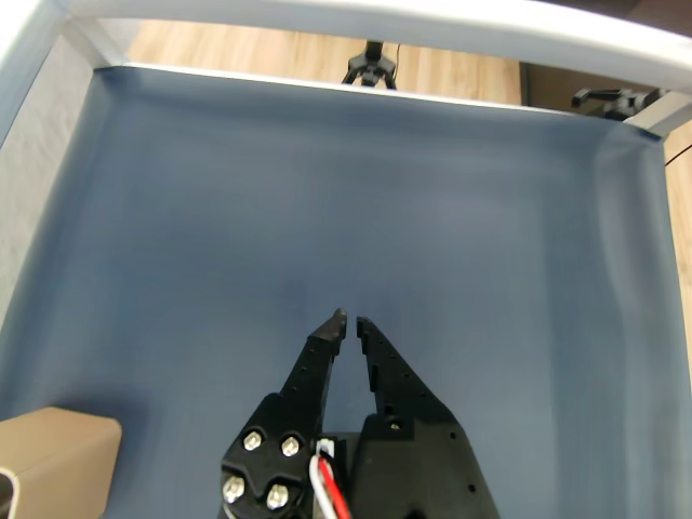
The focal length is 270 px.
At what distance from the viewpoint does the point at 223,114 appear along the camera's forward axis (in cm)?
26.2

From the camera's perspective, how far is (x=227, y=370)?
0.693ft

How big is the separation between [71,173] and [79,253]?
0.260ft

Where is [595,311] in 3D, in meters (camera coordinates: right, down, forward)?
(0.224, 0.046, 0.230)

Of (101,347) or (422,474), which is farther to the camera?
(101,347)

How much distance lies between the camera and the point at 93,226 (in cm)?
23.3

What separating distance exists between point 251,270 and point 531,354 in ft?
0.805

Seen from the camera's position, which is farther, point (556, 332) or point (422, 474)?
point (556, 332)

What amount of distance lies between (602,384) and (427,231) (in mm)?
190

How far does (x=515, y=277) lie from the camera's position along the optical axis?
0.768 feet

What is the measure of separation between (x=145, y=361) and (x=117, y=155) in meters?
0.191

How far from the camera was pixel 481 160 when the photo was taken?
0.844ft

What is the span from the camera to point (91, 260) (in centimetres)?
22.6

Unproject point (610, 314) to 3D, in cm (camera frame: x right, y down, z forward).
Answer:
(23.7, 4.8, 23.0)

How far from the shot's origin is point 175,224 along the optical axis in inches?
9.26

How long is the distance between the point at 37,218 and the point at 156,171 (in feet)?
0.349

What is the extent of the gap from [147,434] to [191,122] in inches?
10.69

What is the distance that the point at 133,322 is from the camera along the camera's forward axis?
0.217 metres

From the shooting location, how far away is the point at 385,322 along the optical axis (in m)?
0.223

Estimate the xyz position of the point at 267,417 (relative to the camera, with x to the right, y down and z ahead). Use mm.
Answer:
(-22, 50, 84)

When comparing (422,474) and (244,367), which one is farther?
(244,367)
